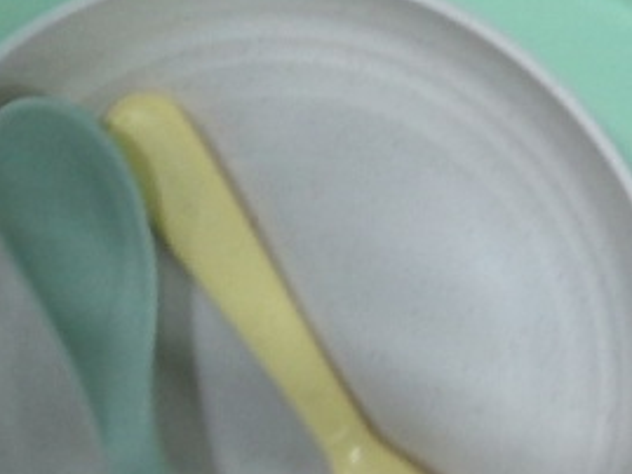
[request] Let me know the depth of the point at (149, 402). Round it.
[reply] About 0.23m from the camera.
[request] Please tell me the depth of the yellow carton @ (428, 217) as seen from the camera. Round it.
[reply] There isn't a yellow carton in this view.
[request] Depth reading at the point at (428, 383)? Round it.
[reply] Depth: 0.23m.
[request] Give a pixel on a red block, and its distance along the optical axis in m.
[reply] No red block in view, so I can't say.
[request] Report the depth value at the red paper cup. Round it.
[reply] The camera can't see the red paper cup from here.
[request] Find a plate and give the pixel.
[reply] (438, 221)
